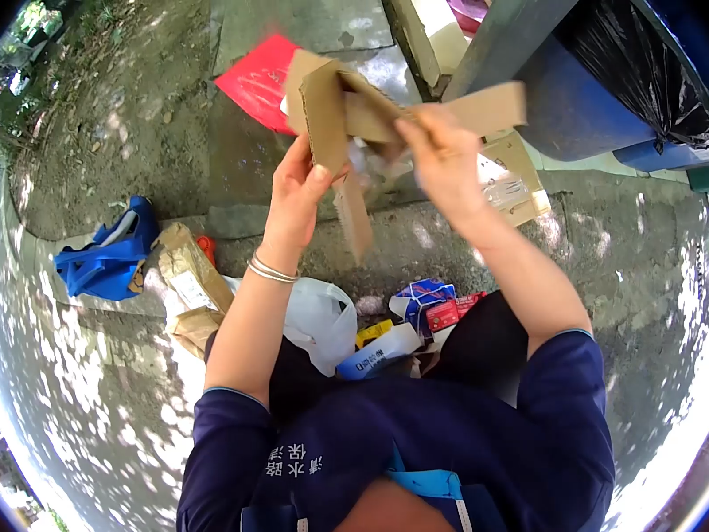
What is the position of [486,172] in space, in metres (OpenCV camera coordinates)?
(0.280, -0.198, 0.511)

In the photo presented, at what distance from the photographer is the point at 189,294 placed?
1.801 feet

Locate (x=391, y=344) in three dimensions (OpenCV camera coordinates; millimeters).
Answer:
(72, 154, 520)

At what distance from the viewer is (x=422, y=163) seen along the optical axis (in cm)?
24.7

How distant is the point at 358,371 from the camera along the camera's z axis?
0.50m

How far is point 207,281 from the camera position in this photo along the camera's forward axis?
1.800ft

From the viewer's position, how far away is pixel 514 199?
0.50 m

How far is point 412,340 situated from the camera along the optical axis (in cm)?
52.5

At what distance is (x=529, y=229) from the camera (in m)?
0.62

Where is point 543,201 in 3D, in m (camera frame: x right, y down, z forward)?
(0.419, -0.143, 0.487)

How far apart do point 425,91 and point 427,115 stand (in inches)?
20.40

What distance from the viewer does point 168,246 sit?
21.01 inches

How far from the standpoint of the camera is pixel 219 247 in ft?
2.05
